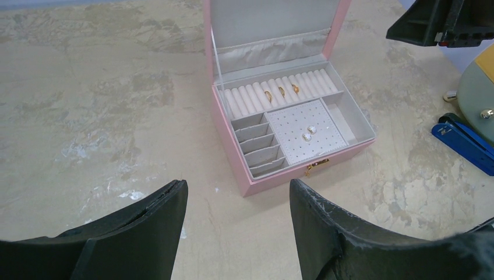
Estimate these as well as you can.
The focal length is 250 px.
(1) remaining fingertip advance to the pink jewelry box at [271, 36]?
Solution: 12.2 inches.
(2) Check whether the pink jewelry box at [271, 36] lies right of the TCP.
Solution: yes
